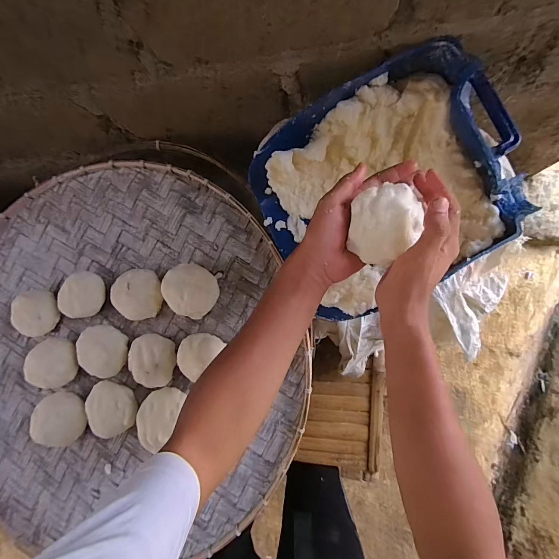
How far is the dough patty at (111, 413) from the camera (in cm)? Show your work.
Opposite edges: (108, 380), (108, 439)
Real size ≈ 10.4 cm
Size in pixels = 439 - 380 = 59 px
Focal length ≈ 330 px
Depth = focal length * real size / size in pixels = 330 * 10.4 / 59 = 58.2 cm
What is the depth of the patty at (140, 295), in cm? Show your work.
Opposite edges: (109, 296), (162, 297)
Real size ≈ 9.5 cm
Size in pixels = sqrt((162 - 109)^2 + (297 - 296)^2) = 53 px
Depth = focal length * real size / size in pixels = 330 * 9.5 / 53 = 59.2 cm
